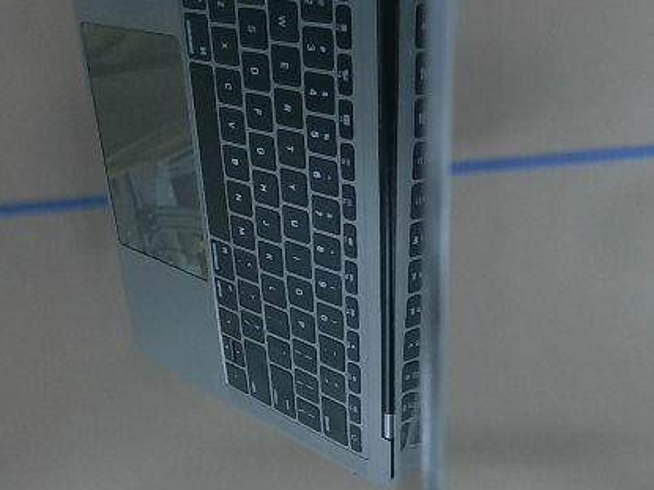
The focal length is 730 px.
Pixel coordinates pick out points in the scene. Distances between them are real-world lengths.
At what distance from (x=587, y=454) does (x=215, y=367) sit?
12.19 inches

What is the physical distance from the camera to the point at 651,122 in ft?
1.45

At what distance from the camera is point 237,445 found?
22.08 inches

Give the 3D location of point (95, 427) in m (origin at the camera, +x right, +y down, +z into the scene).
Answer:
(-0.172, 0.136, 0.561)

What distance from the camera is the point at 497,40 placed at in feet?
1.39

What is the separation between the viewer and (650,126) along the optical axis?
0.44 m

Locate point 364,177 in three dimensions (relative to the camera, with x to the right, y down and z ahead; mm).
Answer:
(16, -28, 299)

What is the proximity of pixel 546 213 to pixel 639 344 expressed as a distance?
0.13m

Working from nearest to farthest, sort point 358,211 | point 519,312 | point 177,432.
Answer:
1. point 358,211
2. point 519,312
3. point 177,432

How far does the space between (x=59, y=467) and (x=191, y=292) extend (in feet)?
0.86

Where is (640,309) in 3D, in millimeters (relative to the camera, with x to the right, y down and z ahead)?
(218, 45, 500)

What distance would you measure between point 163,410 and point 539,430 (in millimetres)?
281

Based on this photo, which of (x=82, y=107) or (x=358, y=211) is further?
(x=82, y=107)

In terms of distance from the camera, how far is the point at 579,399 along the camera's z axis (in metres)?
0.53

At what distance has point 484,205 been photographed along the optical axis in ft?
1.54

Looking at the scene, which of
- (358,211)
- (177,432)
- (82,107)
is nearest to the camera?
(358,211)

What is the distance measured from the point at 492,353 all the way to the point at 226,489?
0.23m

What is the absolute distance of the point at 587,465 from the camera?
0.56m

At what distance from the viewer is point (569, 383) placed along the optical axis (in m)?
0.53

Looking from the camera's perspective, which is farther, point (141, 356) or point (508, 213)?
point (141, 356)

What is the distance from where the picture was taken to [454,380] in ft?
1.73

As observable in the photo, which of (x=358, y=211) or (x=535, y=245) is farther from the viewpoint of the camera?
(x=535, y=245)

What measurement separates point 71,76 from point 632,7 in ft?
1.10
